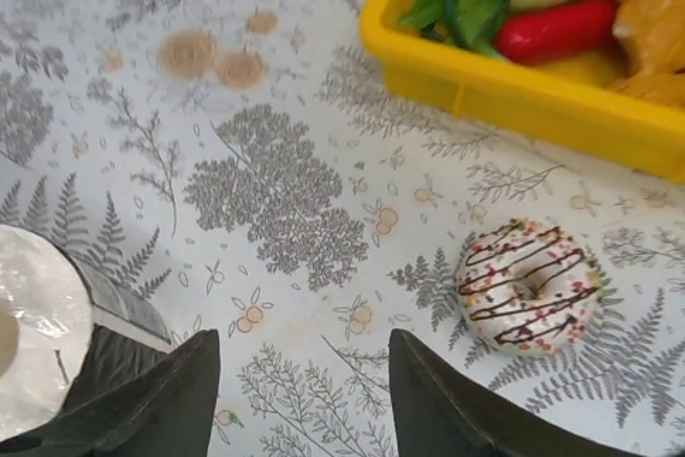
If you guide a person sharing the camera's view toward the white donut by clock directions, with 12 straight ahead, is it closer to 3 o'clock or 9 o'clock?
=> 3 o'clock.
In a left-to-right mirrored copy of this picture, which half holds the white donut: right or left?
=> Left.
